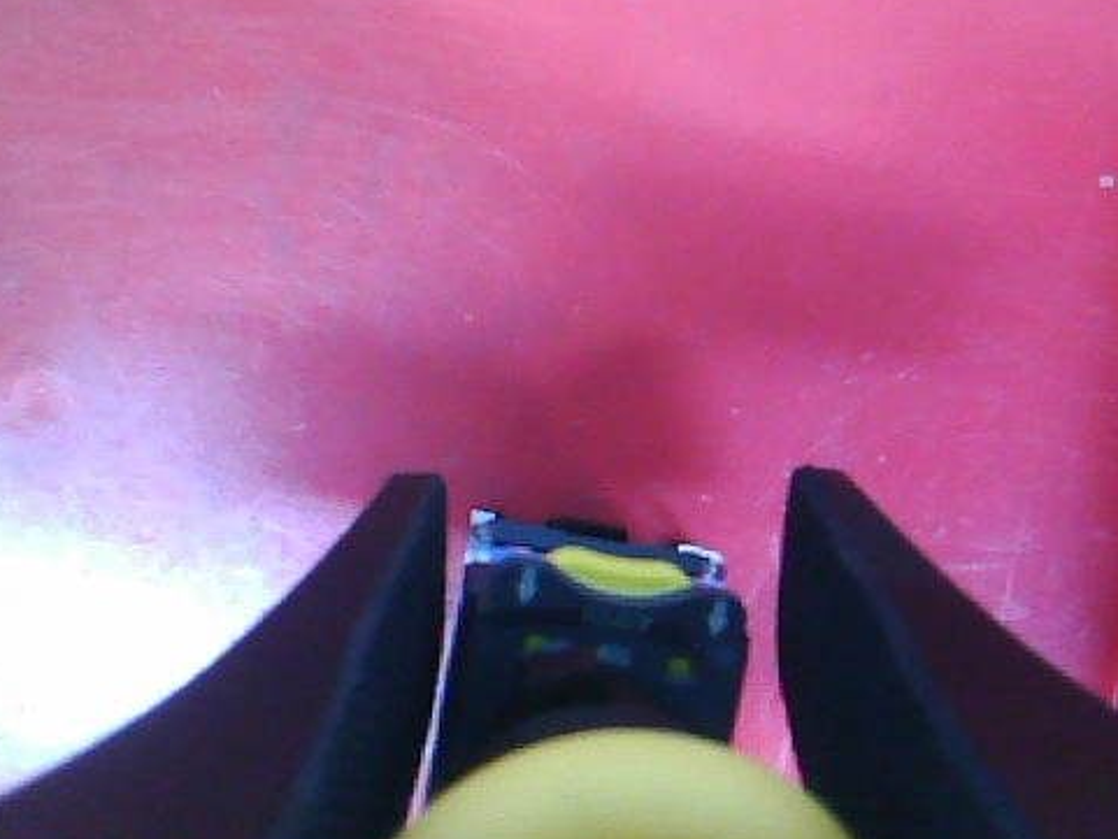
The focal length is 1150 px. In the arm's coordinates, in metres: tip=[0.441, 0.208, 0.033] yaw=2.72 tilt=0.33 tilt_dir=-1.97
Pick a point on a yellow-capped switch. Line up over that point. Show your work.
Yellow-capped switch: pixel (600, 679)
Where the gripper would land: (614, 561)
Gap right in the picture: about 0.000 m
Gap up in the picture: about -0.007 m
Picture right, in the arm's axes = (cos(yaw), sin(yaw)) = (cos(2.72), sin(2.72)) = (-0.912, 0.409)
Picture up, in the arm's axes = (-sin(yaw), cos(yaw)) = (-0.409, -0.912)
Move = gap right * picture right + gap up * picture up = 0.000 * (-0.912, 0.409) + (-0.007) * (-0.409, -0.912) = (0.003, 0.006) m
Goal = tip + move = (0.441, 0.208) + (0.003, 0.006) = (0.444, 0.214) m
Distance to move = sqrt(0.003^2 + 0.006^2) = 0.007 m
Lined up to begin with (within 0.02 m)? 0.007 < 0.02, so yes
